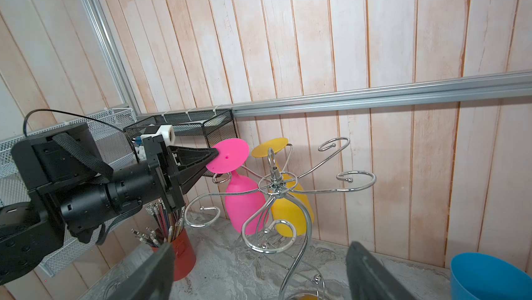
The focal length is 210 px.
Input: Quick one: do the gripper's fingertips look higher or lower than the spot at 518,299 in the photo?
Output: Higher
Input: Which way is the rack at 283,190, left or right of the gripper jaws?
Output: Right
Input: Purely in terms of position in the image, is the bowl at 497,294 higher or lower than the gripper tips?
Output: Lower
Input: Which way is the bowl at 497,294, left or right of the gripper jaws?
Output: Right
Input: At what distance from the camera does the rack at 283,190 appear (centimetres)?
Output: 29.3 cm
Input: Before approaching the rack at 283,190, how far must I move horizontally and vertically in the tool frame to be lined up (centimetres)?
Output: 3.6 cm right and 11.0 cm down
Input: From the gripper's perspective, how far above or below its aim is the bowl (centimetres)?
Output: 23.6 cm down
